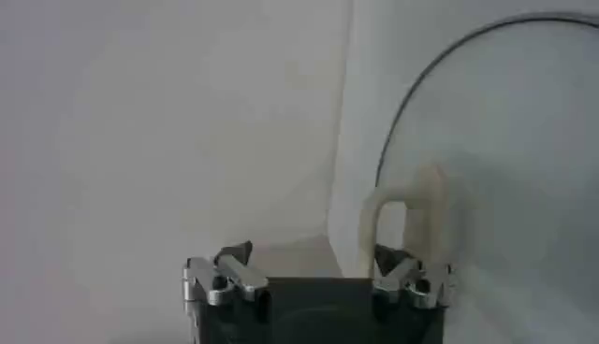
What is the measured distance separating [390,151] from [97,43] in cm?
44.6

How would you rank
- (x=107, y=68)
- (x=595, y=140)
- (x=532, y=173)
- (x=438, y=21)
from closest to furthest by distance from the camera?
1. (x=595, y=140)
2. (x=532, y=173)
3. (x=438, y=21)
4. (x=107, y=68)

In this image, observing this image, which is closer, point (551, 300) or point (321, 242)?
point (551, 300)

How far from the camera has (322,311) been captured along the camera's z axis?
115 millimetres

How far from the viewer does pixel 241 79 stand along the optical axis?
49.3cm

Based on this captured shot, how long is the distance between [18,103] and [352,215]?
52.9 centimetres

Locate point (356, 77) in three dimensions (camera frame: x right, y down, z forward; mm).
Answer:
(85, -139, 449)

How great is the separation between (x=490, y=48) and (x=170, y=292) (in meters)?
0.639

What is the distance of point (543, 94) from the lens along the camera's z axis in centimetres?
15.5

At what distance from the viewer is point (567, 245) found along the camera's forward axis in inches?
5.61

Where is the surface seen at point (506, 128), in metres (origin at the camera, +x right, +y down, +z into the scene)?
(0.121, -0.025, 0.176)

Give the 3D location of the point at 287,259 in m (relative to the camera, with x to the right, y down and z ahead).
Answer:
(-0.019, 0.174, 0.616)

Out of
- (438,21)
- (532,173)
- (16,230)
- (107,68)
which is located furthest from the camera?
(16,230)

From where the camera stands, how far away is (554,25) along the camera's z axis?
15.0cm

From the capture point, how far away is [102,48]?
0.454 meters

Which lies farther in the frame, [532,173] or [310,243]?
[310,243]

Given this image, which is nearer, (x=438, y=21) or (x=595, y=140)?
(x=595, y=140)

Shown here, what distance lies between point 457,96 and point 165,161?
1.490 feet

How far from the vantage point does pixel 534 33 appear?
16.0cm

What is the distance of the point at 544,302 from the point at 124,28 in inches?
21.78

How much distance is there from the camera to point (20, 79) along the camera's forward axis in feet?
1.485

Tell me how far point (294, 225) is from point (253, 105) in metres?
0.238

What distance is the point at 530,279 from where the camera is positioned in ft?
0.528
